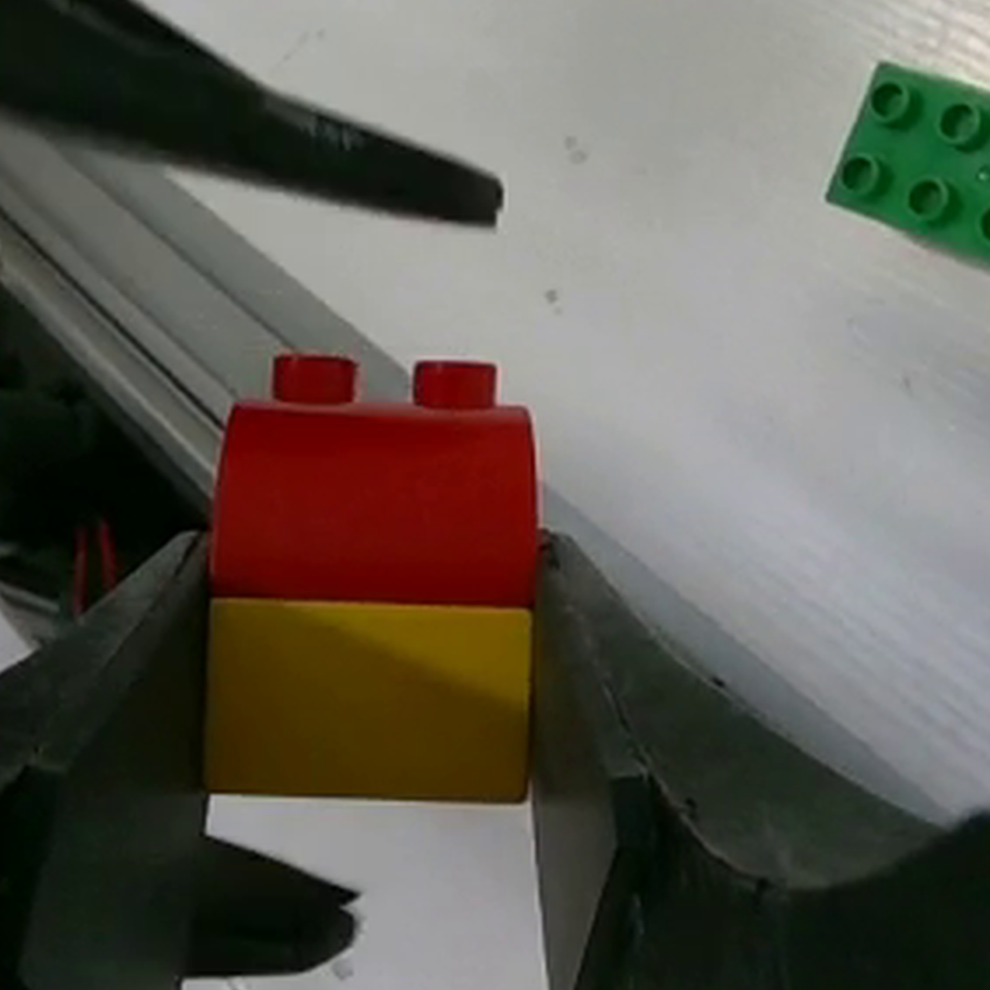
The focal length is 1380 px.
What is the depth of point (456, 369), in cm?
14.8
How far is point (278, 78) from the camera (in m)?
0.459
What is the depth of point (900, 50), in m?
0.311
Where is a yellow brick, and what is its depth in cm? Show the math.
Location: (337, 697)
Endpoints: (365, 794), (371, 606)
Apparent size = sqrt((371 - 365)^2 + (794 - 606)^2) = 188 px
Real size: about 1.8 cm
Depth = focal length * real size / apparent size = 1380 * 1.8 / 188 = 13.2 cm
